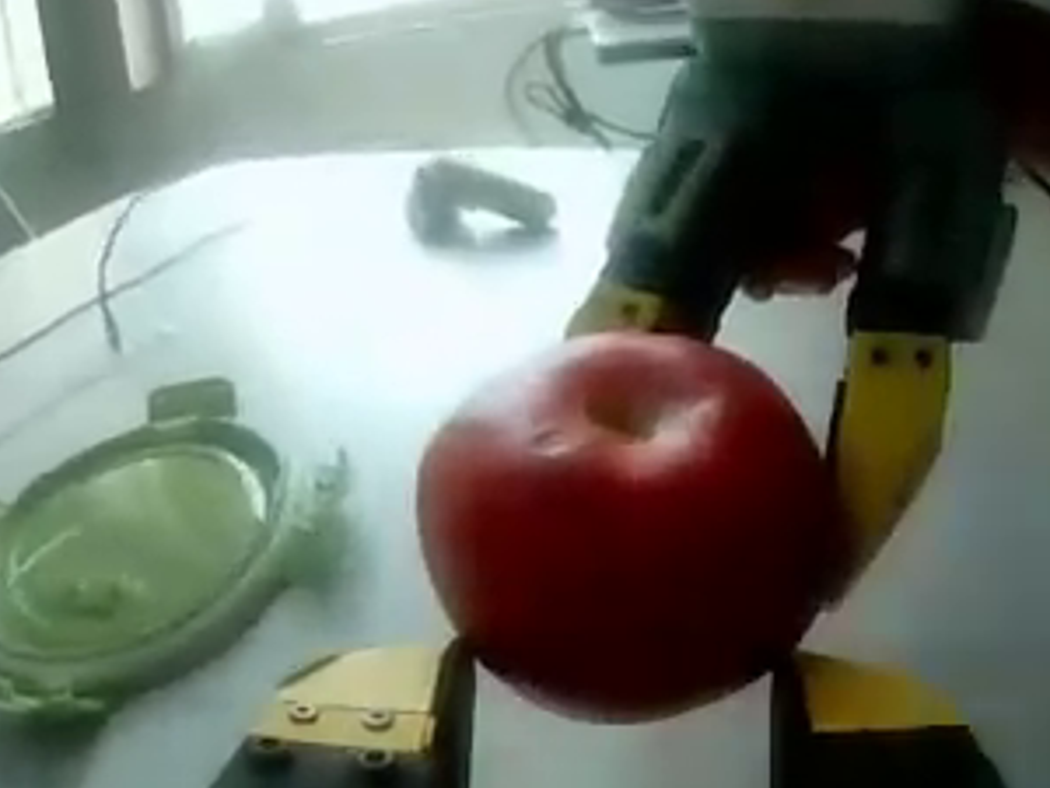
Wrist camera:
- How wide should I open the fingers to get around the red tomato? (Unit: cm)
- 6.0 cm.
